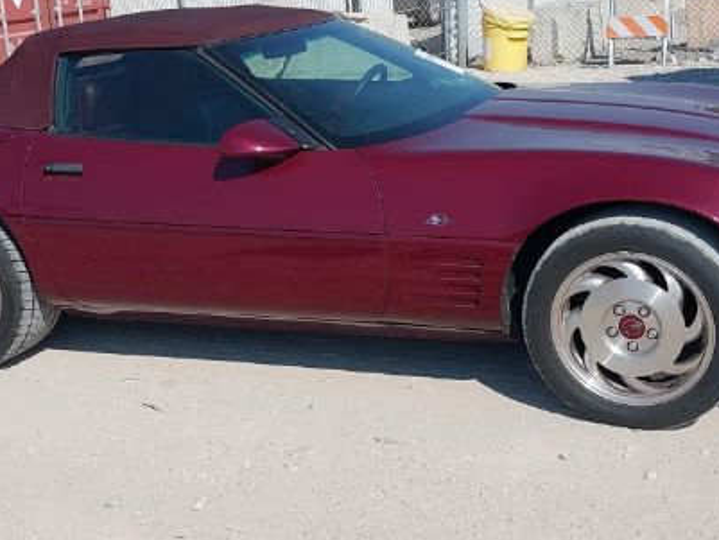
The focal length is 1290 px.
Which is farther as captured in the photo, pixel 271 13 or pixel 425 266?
pixel 271 13

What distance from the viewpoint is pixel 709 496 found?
3.63 m

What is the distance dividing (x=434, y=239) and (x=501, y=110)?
76 cm

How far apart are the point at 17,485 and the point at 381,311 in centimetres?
129

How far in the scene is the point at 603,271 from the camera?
3.99 meters

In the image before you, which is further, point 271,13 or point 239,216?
point 271,13

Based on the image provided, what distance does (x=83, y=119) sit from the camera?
15.7 ft

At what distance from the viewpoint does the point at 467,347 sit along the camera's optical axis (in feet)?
16.2

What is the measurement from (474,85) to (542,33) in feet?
29.5

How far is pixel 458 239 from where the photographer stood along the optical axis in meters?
4.14

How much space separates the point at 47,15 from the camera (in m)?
12.8

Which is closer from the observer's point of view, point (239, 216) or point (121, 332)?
point (239, 216)

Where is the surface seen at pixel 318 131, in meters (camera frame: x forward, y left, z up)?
(4.40, 0.14, 0.47)

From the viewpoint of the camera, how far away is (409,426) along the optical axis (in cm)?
425

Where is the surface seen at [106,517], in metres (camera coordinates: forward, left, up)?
(3.79, 0.74, -0.72)

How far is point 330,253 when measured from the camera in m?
4.29

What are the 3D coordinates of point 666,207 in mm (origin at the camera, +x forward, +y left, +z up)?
(3919, -936, 192)

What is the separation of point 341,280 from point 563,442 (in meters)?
0.90

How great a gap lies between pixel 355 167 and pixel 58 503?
4.68 feet

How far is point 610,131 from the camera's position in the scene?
4.30m

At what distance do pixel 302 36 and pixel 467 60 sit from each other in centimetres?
830
